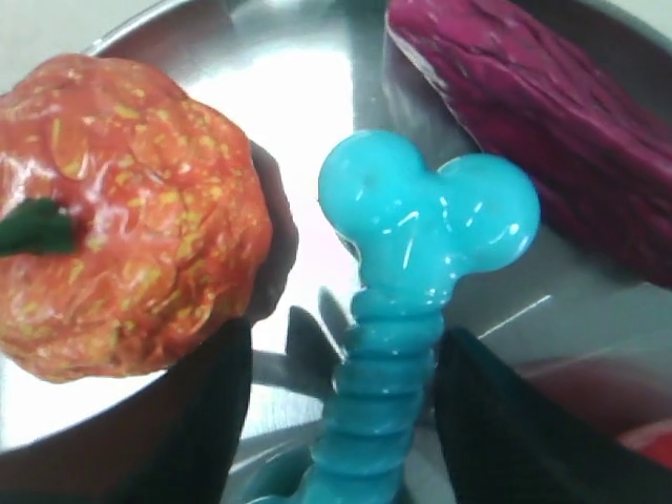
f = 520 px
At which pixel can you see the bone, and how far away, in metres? x=395, y=356, 0.126 metres
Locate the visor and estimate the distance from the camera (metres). I can't find the visor in this picture.
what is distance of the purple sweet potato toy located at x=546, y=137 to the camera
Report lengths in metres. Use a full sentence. The distance from the camera to the purple sweet potato toy located at x=546, y=137 is 0.128 metres.
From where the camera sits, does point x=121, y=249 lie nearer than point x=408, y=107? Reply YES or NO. YES
